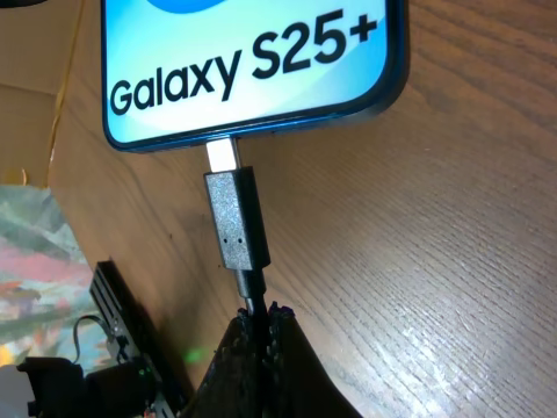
What depth does the camera see the spot at x=418, y=80 at? I need it in centimetres.
Around 25.4 centimetres
Camera distance of the spot at x=395, y=199? I need it in centimetres.
Around 26.5 centimetres
Is distance camera to the spot at x=518, y=231 smaller than 50 centimetres? (yes/no)
Yes
By how much does the camera's distance to the spot at x=306, y=285 exceed its distance to the spot at x=389, y=338? I need it in centimetres.
Around 4.8 centimetres
I'd like the distance from the camera to the spot at x=477, y=351. I need it in centimetres.
Around 23.1 centimetres
